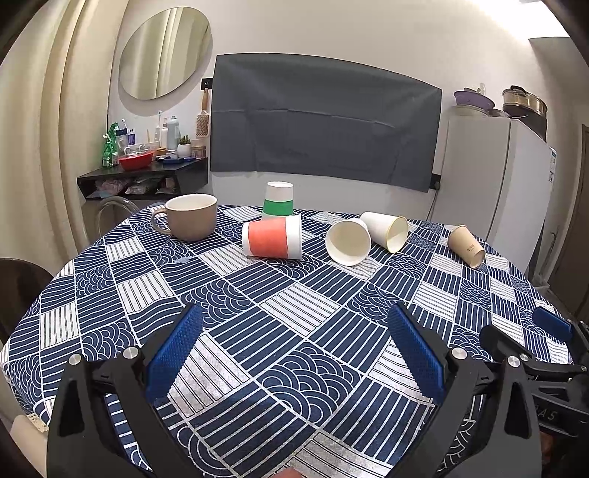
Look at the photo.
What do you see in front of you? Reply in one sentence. Several cups and a mug, some upright and some tipped over, are on a table with a navy and white patterned cloth, with black gripper fingers at the lower edges and a round mirror, a covered rectangular panel and a fridge behind.
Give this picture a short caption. Cups scattered on a patterned tablecloth
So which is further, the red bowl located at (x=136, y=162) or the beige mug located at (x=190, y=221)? the red bowl
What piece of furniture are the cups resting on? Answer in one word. Table
